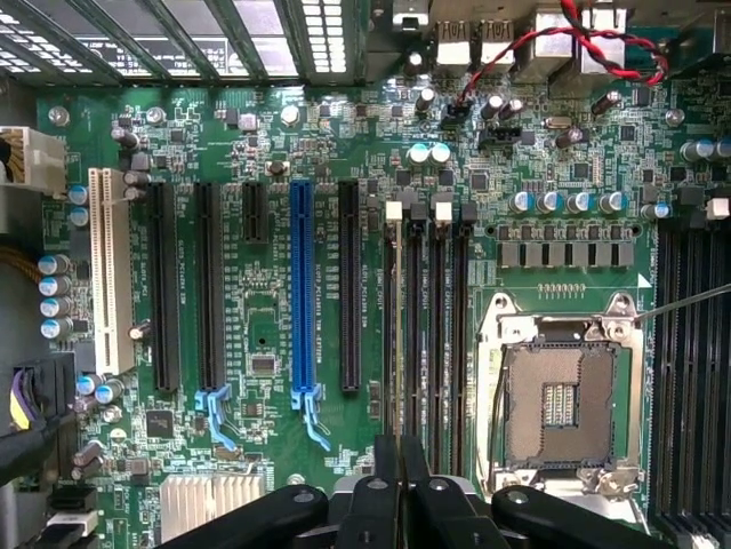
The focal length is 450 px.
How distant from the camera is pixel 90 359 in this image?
0.649 ft

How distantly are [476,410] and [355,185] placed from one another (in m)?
0.114

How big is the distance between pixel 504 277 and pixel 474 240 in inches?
0.84

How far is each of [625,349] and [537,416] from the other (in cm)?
5.1

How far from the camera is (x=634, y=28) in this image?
183mm

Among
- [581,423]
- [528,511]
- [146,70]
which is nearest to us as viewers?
[528,511]

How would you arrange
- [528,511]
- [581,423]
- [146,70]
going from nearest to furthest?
[528,511]
[146,70]
[581,423]

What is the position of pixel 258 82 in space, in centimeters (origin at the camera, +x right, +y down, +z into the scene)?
(-4.6, -8.5, 19.3)

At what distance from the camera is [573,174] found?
20.0 centimetres

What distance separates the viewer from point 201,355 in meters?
0.197

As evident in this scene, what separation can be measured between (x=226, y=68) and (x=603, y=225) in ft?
0.586

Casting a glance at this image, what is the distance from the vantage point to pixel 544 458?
206 mm

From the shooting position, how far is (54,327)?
0.627 ft

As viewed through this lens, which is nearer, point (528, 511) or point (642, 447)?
point (528, 511)

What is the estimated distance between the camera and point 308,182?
0.188m

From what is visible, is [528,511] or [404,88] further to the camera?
[404,88]

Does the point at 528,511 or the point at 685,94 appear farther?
the point at 685,94

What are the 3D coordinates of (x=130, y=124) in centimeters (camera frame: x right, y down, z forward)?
(-10.3, -6.8, 19.5)

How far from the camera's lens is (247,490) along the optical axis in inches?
7.88

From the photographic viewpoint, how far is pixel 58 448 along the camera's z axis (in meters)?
0.192

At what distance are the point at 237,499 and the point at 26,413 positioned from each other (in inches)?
3.59

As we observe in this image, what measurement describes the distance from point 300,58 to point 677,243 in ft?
0.595

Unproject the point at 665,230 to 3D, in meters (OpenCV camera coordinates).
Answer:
(0.134, -0.022, 0.199)
